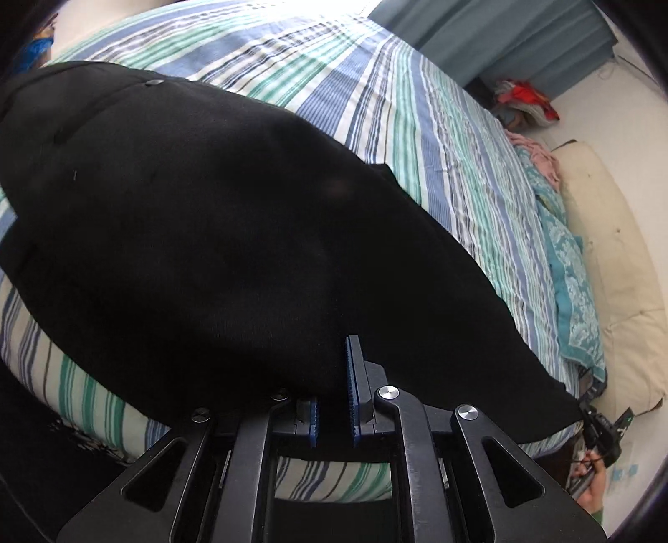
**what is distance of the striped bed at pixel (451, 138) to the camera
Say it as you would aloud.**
Fifty-six centimetres

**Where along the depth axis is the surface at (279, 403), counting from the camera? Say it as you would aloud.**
Seven centimetres

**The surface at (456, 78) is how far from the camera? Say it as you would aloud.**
One hundred forty-seven centimetres

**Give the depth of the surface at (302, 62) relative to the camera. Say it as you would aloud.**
Thirty-four centimetres

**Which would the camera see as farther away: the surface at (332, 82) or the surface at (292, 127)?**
The surface at (332, 82)

